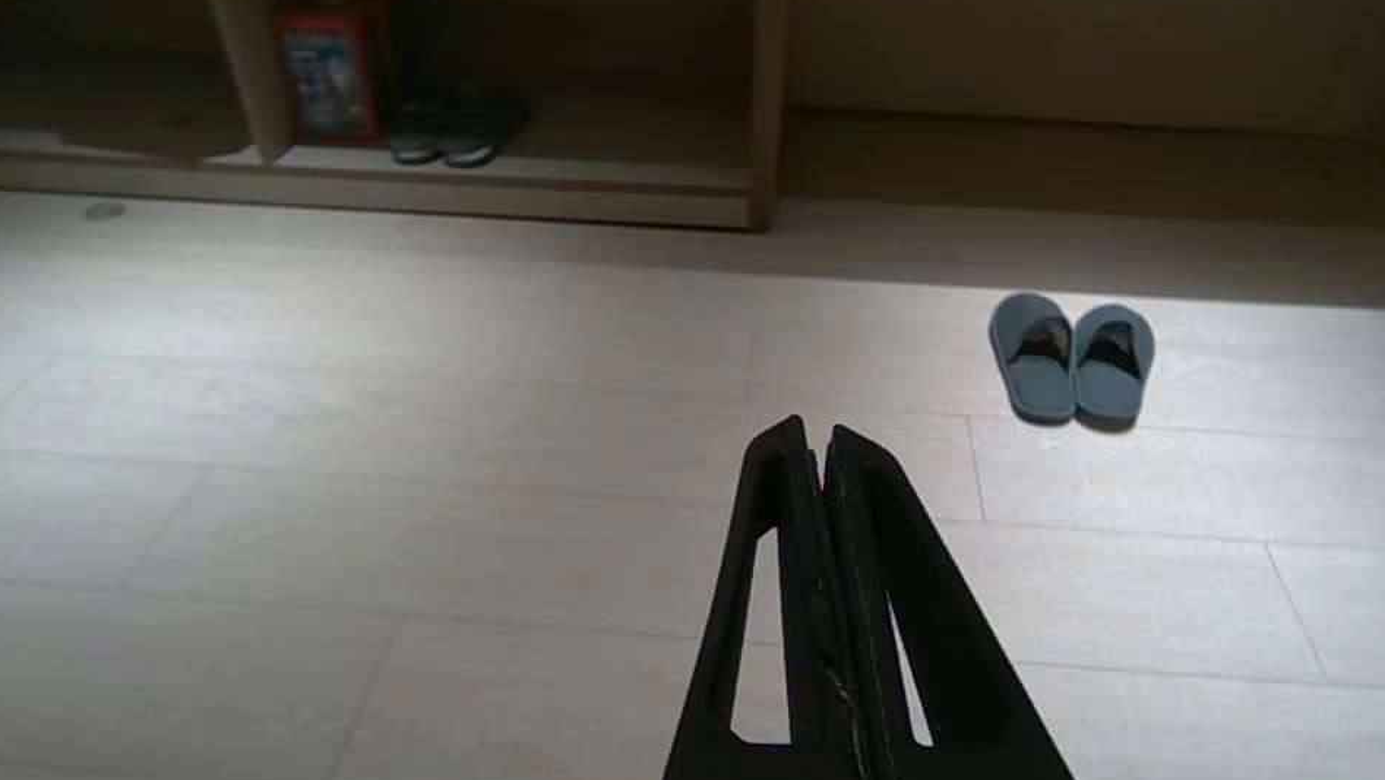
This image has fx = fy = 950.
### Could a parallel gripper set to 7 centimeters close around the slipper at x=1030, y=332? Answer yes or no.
no

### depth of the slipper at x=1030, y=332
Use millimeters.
I'd estimate 1280 millimeters.

